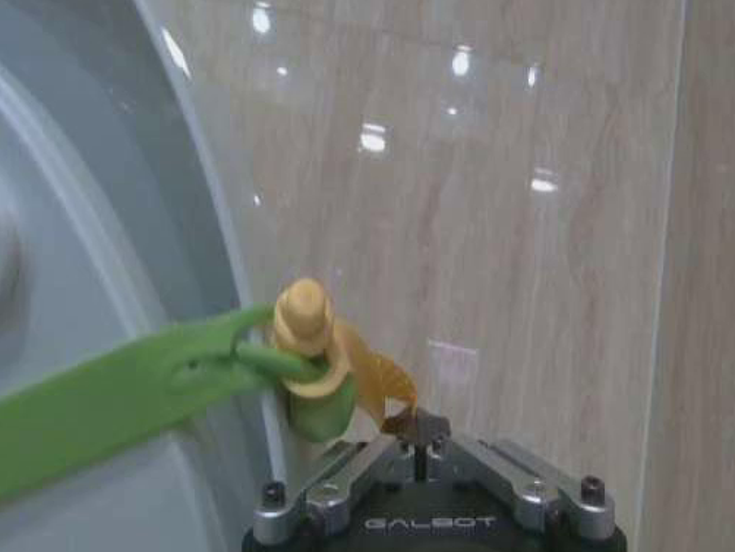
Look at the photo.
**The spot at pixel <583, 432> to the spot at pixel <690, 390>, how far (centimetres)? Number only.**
12.9

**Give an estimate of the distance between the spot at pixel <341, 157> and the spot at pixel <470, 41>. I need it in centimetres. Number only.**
21.1

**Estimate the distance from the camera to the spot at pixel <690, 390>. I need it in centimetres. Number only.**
49.3

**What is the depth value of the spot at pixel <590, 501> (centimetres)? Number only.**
11.9

